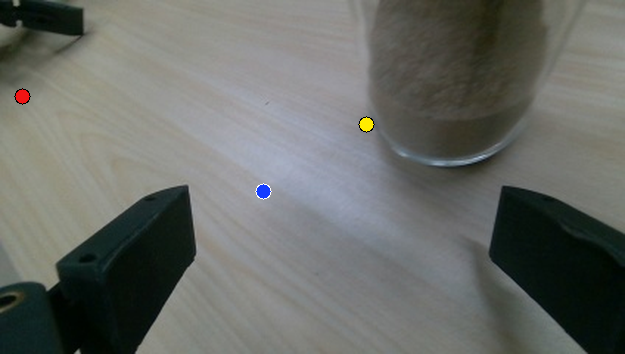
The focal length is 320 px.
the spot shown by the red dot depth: 10.4 inches.
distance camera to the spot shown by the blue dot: 6.5 inches.
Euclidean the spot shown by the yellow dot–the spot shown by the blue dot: 2.6 inches.
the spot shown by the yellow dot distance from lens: 6.8 inches.
